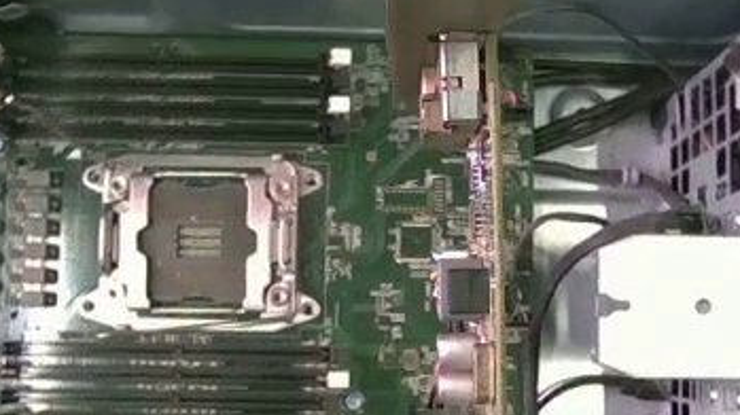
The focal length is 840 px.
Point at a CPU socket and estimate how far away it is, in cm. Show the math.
Location: (198, 248)
Edge pixels: (101, 241), (298, 244)
Size in the image = √((298 - 101)² + (244 - 241)²) = 197 px
True size ≈ 8.4 cm
Distance = focal length · true size / size in the image = 840 · 8.4 / 197 = 35.8 cm
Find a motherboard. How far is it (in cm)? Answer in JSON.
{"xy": [155, 284], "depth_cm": 35.5}
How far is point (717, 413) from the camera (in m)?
0.31
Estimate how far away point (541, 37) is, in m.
0.36
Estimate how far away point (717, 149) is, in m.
0.32
